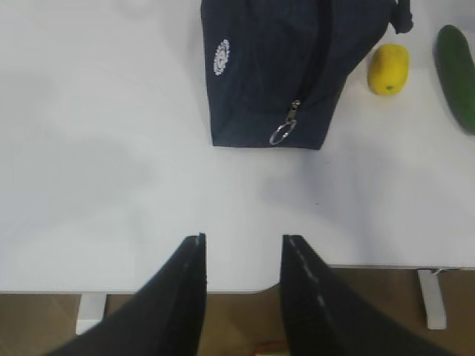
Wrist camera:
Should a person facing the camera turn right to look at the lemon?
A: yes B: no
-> B
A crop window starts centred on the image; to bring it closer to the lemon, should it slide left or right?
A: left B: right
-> B
